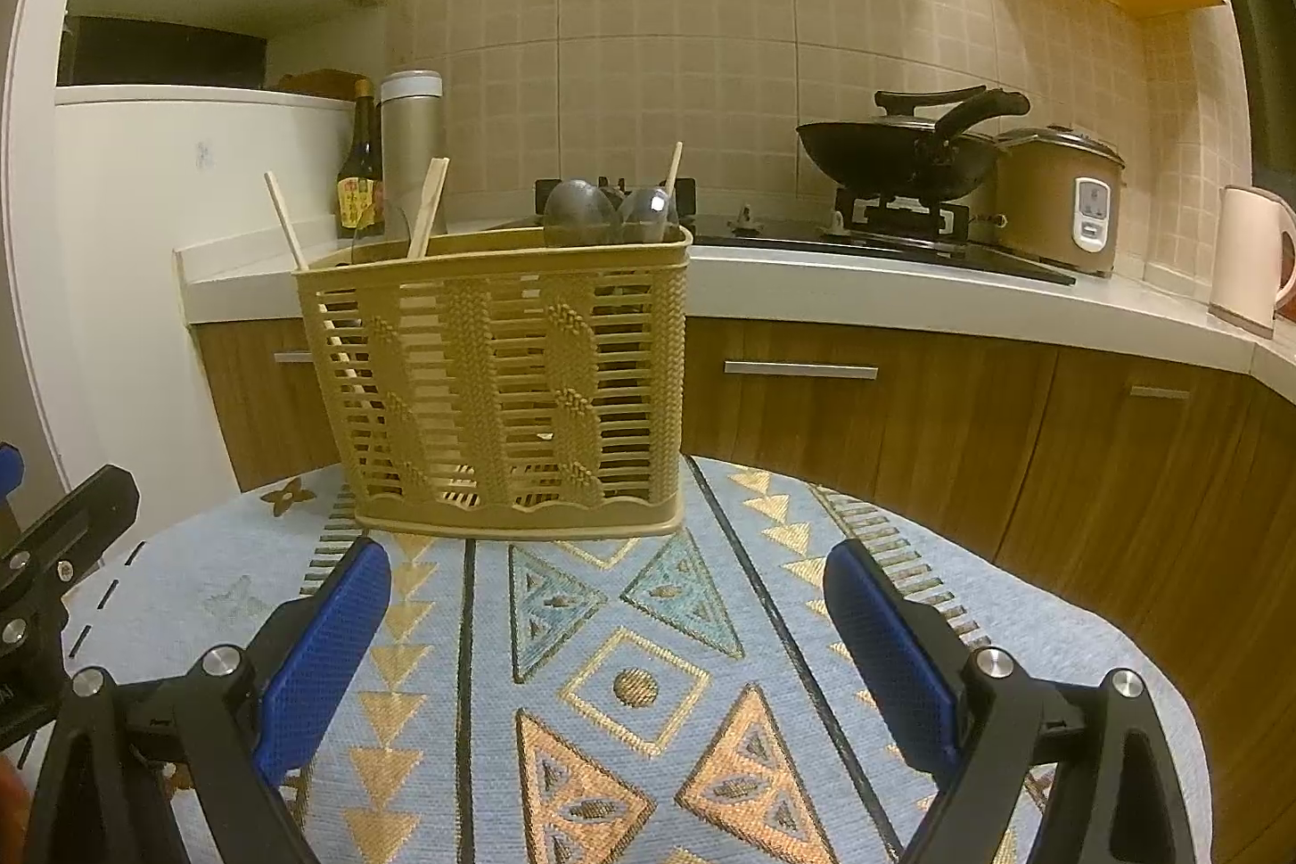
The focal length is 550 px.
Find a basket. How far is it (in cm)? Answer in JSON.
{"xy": [502, 381], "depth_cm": 24.3}
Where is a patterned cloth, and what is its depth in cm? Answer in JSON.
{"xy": [655, 751], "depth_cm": 16.5}
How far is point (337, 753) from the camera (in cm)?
15.6
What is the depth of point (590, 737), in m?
0.171
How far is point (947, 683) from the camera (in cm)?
6.1
